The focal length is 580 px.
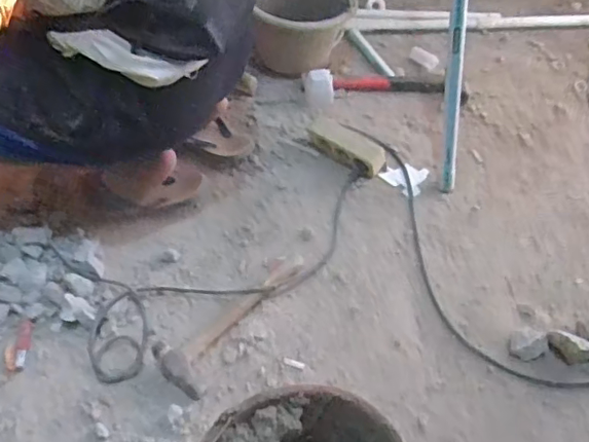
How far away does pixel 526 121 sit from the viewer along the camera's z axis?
50.10 inches

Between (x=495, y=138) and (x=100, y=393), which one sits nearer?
(x=100, y=393)

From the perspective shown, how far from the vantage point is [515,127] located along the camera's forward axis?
4.127 ft

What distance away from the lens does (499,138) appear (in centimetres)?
123.6

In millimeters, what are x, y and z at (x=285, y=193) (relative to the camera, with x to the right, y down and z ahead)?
(-17, -51, 1082)

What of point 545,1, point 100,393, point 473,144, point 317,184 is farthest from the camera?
point 545,1

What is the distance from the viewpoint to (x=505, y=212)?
3.548ft

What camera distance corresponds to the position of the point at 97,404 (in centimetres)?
80.7

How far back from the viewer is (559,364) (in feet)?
2.769

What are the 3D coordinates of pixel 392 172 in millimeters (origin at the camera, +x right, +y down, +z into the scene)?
(191, -96, 1139)

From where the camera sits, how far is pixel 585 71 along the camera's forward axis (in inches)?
55.90

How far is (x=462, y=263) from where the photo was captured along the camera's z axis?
0.997m

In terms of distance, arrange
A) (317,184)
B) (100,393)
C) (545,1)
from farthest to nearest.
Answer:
(545,1) → (317,184) → (100,393)

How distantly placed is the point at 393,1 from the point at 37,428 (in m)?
1.312

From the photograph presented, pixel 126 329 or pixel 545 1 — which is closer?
pixel 126 329

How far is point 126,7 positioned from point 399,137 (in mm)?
659

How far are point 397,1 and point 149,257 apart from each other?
1.010 metres

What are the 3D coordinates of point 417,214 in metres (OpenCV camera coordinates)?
(0.227, -0.012, 1.072)

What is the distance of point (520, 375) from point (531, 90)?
766mm

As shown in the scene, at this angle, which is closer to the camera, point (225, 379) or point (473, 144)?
point (225, 379)

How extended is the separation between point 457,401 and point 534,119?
0.725m

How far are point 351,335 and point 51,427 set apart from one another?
1.439 feet

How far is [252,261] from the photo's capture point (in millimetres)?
981
